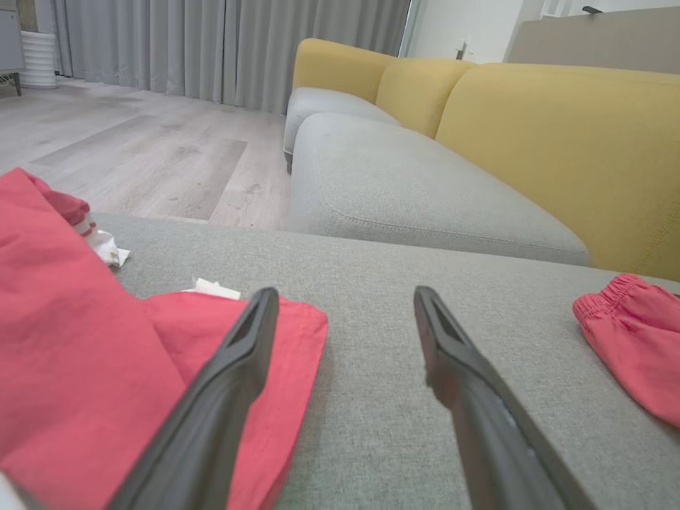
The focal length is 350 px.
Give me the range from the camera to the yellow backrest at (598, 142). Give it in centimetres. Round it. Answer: ~73 cm
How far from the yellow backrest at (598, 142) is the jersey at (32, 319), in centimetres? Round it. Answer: ~95 cm
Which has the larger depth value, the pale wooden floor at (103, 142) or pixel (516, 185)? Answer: the pale wooden floor at (103, 142)
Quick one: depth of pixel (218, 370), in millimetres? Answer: ~73 mm
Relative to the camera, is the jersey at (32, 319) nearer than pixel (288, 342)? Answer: yes
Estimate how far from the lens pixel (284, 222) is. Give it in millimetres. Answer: ~1237 mm
